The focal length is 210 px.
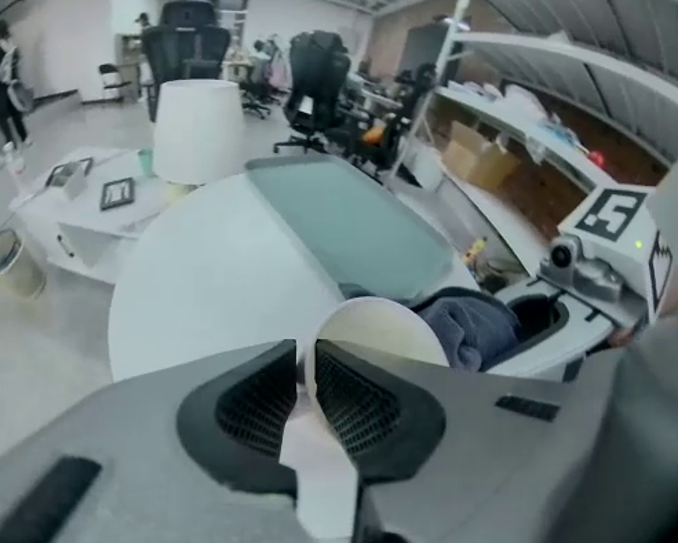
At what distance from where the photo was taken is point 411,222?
378 mm

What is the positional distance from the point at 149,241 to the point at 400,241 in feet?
1.15

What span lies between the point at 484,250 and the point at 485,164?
73.0 cm

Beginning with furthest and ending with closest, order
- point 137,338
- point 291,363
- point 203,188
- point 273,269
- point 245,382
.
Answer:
point 203,188
point 273,269
point 137,338
point 291,363
point 245,382

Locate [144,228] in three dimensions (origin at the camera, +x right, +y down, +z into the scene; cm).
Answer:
(-52.2, -10.2, 40.6)

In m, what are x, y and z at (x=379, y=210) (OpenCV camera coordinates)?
(0.076, -0.110, 0.371)

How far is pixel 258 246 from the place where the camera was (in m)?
0.23

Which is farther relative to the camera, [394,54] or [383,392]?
[394,54]

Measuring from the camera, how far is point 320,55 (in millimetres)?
1024

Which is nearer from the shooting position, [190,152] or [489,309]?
[489,309]

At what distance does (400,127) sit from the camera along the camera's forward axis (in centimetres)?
141.9

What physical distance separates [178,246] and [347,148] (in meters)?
1.54

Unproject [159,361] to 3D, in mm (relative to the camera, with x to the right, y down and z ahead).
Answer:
(-141, 80, 128)

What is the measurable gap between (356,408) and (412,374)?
1.14 inches

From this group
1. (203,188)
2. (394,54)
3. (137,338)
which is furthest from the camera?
(394,54)

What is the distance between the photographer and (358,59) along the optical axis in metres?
3.04

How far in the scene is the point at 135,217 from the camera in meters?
0.41

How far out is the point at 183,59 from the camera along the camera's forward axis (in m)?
0.57

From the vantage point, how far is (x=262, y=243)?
239 millimetres

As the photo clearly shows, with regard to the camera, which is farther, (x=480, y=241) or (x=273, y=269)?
(x=480, y=241)

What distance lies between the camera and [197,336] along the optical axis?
154 millimetres

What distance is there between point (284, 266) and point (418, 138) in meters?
1.70
